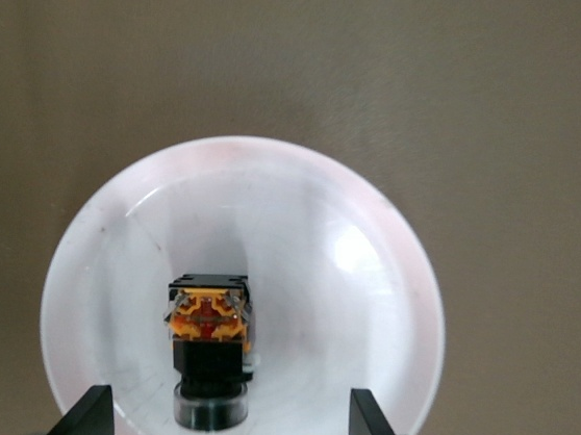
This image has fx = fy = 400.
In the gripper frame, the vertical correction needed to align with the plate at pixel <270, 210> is 7.5 cm up.
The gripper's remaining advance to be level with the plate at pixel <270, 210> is 3.4 cm.
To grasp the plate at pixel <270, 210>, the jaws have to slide right.
